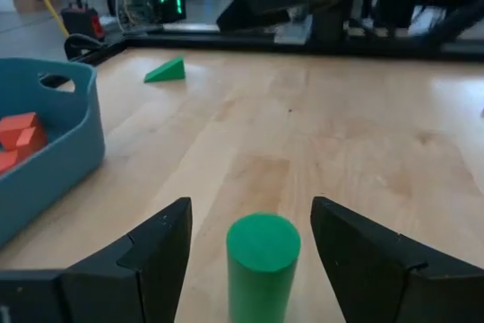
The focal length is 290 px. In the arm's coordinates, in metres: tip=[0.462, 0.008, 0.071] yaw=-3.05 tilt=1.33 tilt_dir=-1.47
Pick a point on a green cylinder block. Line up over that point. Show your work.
Green cylinder block: at (263, 261)
Spot straight below the gripper: (248, 240)
Offset right in the image ≈ 0.004 m
Offset up in the image ≈ -0.009 m
Image right, in the arm's axes = (cos(yaw), sin(yaw)) = (cos(-3.05), sin(-3.05)) = (-0.996, -0.091)
Image up, in the arm's axes = (-sin(yaw), cos(yaw)) = (0.091, -0.996)
Move = offset right * image right + offset up * image up = 0.004 * (-0.996, -0.091) + (-0.009) * (0.091, -0.996) = (-0.005, 0.009) m
New position = tip + move = (0.462, 0.008) + (-0.005, 0.009) = (0.457, 0.017) m
Length of the move = sqrt((-0.005)^2 + 0.009^2) = 0.010 m
Lined up before the move (within 0.02 m)? 0.010 < 0.02, so yes
